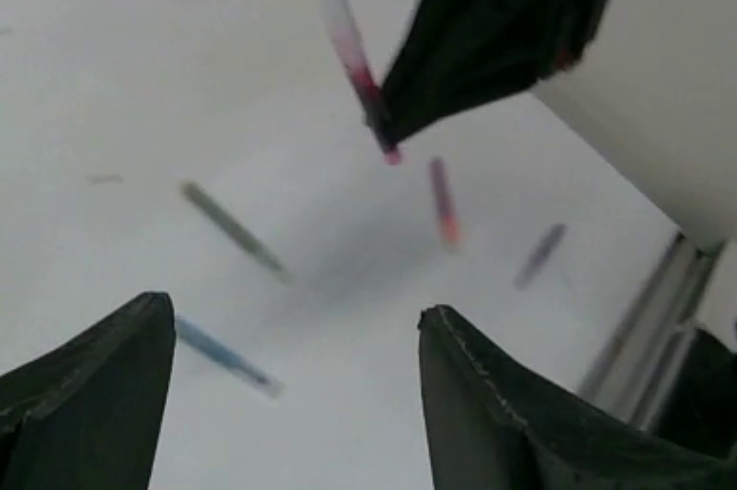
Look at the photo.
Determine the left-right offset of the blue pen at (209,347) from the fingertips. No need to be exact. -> It's 7 cm left.
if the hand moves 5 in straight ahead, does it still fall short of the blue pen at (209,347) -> yes
